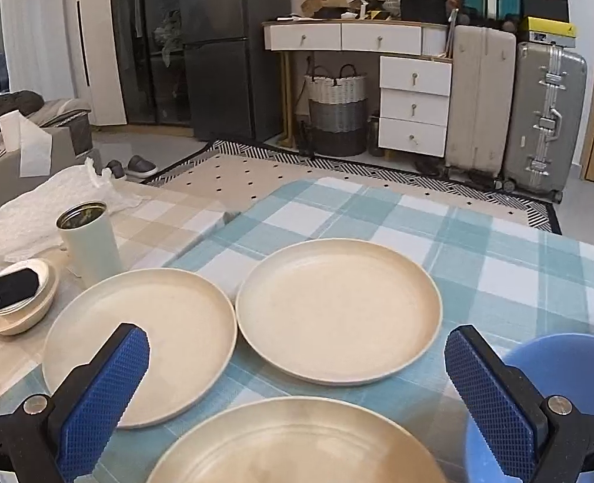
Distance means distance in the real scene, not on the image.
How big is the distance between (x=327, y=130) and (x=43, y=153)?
1.480 m

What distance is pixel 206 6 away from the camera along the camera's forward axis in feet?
6.239

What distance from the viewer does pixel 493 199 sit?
151.8 cm

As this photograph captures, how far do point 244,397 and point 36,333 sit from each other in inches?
15.51

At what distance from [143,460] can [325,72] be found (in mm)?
2460

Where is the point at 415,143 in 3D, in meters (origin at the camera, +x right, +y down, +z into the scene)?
(0.618, -0.504, 1.761)

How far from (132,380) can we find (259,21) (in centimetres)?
233.3

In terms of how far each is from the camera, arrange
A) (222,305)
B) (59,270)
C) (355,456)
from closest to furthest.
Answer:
(355,456), (222,305), (59,270)

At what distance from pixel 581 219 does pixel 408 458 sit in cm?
178.5

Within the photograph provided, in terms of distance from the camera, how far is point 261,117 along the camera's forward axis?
225.4cm

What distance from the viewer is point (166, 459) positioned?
0.650 ft

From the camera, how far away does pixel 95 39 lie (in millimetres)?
2839

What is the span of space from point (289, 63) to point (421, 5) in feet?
2.957

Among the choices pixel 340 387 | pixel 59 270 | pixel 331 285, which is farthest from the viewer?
pixel 59 270

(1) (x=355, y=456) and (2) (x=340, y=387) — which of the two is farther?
(2) (x=340, y=387)

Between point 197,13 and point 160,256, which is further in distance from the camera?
point 197,13

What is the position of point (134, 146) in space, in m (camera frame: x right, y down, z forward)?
(-1.286, -0.746, 2.587)

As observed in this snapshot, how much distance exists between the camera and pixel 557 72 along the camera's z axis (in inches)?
46.30

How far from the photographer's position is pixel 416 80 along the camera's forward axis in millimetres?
1572

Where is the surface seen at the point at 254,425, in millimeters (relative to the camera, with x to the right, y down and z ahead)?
(-30, 129, 229)

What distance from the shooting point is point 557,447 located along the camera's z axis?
49 mm

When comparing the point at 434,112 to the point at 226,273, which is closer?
the point at 226,273

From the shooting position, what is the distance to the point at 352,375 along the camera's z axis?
0.284 m
